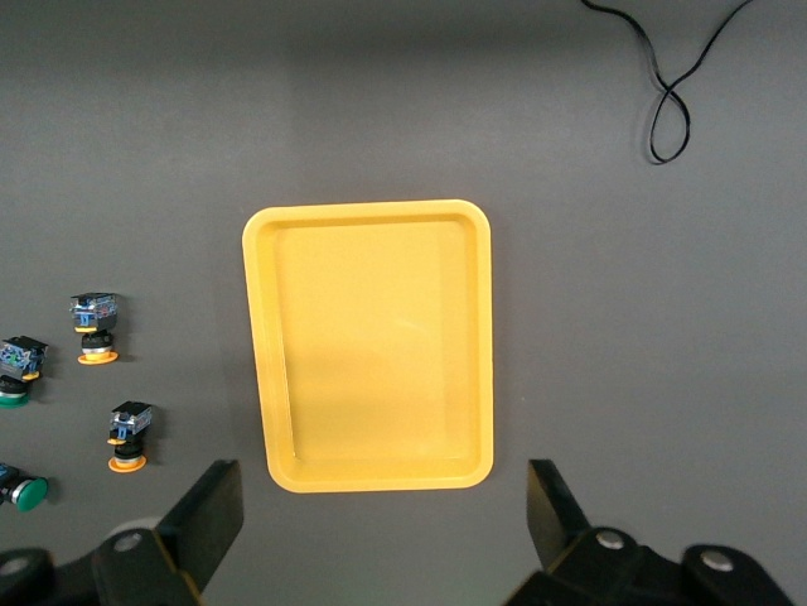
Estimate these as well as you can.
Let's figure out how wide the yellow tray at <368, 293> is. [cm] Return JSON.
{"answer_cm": 26.5}

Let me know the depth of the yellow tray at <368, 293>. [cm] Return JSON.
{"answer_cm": 55.9}

